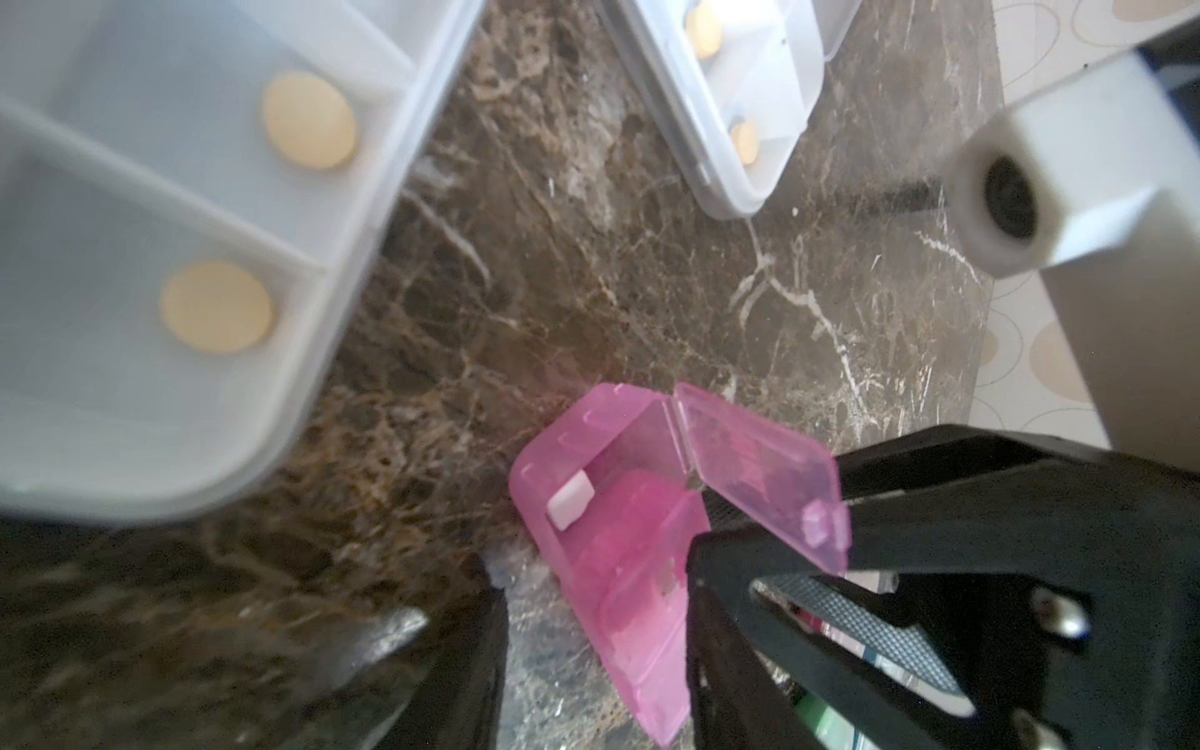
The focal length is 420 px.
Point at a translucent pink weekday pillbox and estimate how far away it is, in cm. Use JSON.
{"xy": [589, 501], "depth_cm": 10.5}
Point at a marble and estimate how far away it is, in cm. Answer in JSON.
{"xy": [247, 626], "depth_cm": 6.8}
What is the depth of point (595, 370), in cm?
11.0
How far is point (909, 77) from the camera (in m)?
0.24
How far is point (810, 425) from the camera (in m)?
0.20
